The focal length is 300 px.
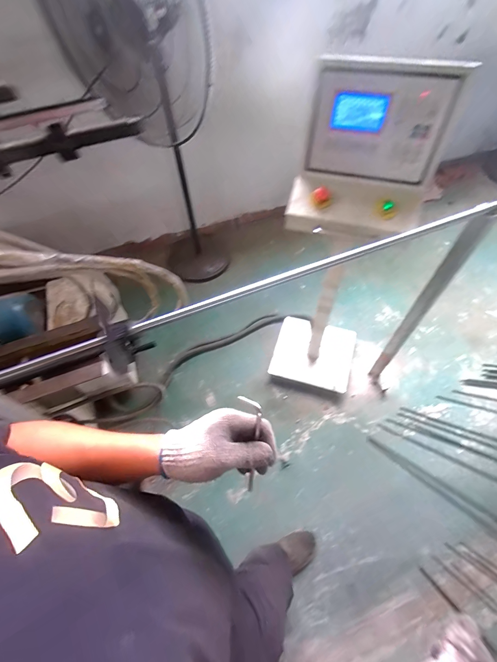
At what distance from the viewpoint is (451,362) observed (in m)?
1.642

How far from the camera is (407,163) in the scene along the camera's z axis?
0.761 metres

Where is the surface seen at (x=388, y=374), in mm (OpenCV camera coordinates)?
(738, 231, 1594)

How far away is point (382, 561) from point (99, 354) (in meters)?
1.347

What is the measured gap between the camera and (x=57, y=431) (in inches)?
15.14

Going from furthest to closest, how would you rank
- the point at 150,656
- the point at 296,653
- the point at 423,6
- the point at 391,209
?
the point at 423,6
the point at 296,653
the point at 391,209
the point at 150,656

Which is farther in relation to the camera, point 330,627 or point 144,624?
point 330,627

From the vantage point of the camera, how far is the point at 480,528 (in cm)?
124.4

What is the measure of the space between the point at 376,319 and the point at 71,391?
5.159ft

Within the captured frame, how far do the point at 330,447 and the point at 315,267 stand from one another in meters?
1.054

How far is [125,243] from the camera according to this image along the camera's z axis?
1.929 metres

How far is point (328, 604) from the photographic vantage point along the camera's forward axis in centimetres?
114.1

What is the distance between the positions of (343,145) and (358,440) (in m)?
1.212

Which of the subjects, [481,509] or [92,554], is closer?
[92,554]

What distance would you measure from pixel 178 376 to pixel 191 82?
50.64 inches

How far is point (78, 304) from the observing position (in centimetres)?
132.7

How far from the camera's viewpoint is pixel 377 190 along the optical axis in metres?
0.809

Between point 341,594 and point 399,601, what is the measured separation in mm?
207

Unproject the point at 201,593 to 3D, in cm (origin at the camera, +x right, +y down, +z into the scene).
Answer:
(-4.5, 25.3, 29.0)

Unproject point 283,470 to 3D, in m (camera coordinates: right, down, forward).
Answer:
(0.161, 0.640, 1.377)

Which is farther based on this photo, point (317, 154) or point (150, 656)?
point (317, 154)

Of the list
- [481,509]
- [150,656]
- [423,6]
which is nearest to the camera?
[150,656]

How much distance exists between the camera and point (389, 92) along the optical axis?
71.1 cm
